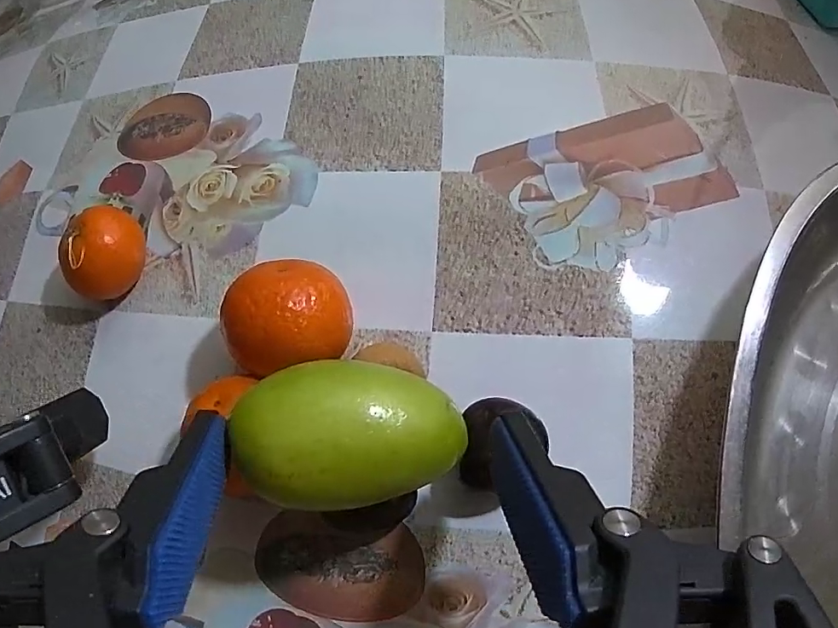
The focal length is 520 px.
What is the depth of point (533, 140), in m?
0.186
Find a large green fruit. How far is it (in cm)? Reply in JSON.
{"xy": [336, 433], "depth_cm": 10.5}
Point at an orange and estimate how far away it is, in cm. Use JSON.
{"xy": [288, 310], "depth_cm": 14.5}
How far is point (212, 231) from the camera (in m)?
0.200
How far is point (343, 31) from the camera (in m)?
0.228
